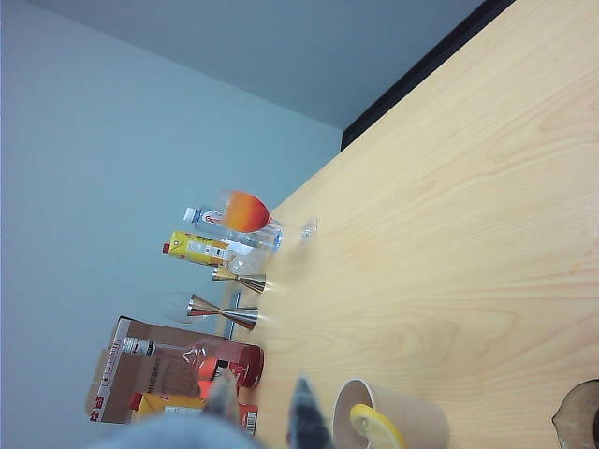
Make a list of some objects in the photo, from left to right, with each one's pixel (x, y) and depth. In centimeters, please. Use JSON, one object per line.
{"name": "cardboard box", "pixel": [119, 375], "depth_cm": 105.7}
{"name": "yellow juice carton", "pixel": [143, 405], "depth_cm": 80.9}
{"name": "glass cup", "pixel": [175, 309], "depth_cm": 102.2}
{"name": "yellow juice carton", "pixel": [193, 248], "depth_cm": 117.0}
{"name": "red liquid bottle", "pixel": [206, 360], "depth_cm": 89.9}
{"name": "clear plastic water bottle", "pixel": [207, 221], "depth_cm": 96.5}
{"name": "glass cup", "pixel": [243, 212], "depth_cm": 80.6}
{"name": "metal jigger", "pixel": [247, 317], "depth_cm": 102.6}
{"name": "metal jigger", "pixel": [256, 282], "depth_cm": 105.4}
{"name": "lemon slice", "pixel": [381, 433], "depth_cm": 35.4}
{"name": "glass cup", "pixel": [422, 425], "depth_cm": 39.7}

